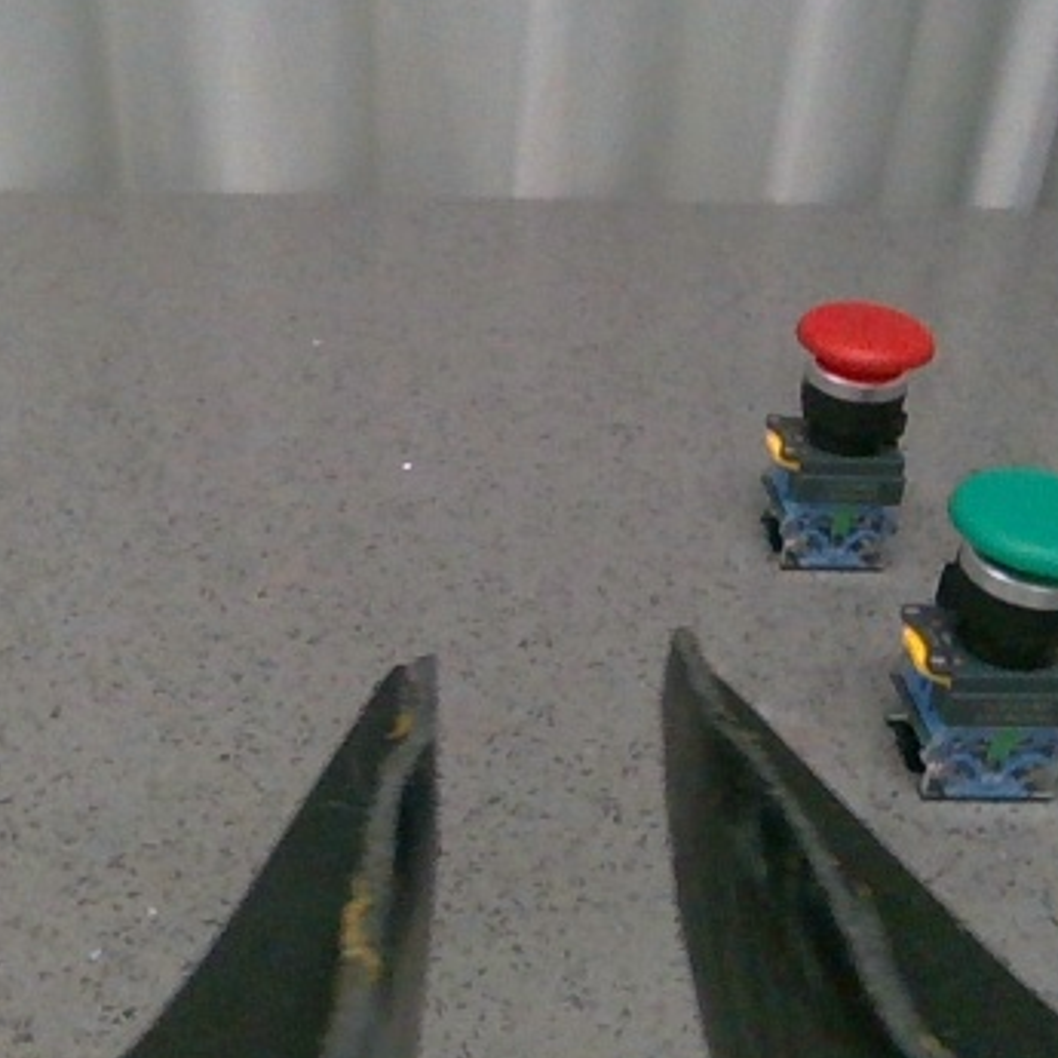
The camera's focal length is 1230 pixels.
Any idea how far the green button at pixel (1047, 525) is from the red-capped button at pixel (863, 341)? The distance from the green button at pixel (1047, 525) to the red-capped button at pixel (863, 341) is 4 in.
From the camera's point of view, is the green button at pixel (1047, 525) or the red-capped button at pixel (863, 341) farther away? Of the red-capped button at pixel (863, 341) and the green button at pixel (1047, 525), the more remote from the camera is the red-capped button.
